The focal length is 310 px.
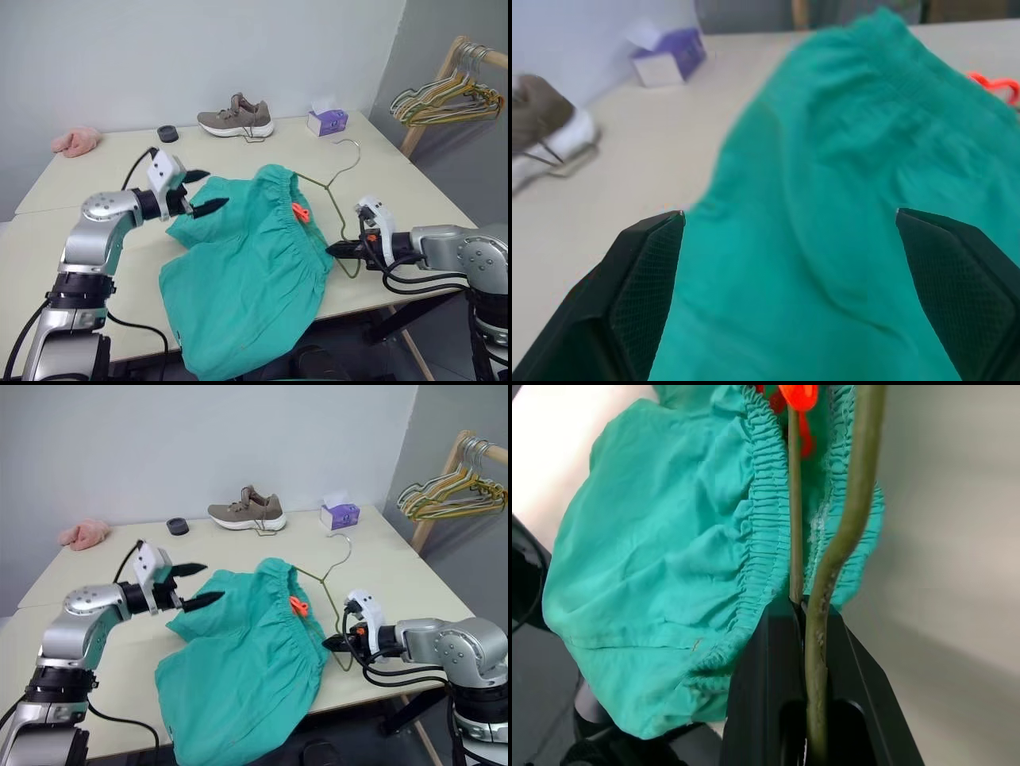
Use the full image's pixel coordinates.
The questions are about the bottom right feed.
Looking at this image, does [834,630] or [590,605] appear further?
[590,605]

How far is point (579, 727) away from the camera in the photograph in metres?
0.379

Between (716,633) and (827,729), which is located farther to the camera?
(716,633)

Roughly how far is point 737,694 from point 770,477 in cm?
7.7

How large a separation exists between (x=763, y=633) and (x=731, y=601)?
0.048m

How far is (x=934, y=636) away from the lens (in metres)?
0.149

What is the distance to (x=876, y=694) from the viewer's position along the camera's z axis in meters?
0.061

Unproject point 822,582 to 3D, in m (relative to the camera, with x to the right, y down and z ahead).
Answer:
(0.012, 0.001, 0.062)

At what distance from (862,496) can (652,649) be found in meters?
0.124

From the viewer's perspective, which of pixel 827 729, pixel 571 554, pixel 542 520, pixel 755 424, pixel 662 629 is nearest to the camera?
pixel 827 729

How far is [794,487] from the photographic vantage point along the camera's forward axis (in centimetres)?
9.1

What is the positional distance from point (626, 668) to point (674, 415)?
0.157 metres

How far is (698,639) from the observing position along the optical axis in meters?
0.125

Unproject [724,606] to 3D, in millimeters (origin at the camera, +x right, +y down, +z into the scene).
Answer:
(-14, 12, 119)

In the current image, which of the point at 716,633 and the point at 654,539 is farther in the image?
the point at 654,539

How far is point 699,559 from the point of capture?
0.422 feet

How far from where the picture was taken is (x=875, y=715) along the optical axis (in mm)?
58

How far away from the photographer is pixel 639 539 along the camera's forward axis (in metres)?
0.184

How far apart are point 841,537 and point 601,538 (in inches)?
7.58

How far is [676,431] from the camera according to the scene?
0.641 ft

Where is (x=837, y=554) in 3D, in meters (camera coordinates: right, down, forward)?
(0.014, -0.004, 0.057)

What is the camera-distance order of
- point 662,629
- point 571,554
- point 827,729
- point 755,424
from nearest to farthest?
point 827,729, point 755,424, point 662,629, point 571,554

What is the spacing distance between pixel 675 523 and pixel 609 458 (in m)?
0.090
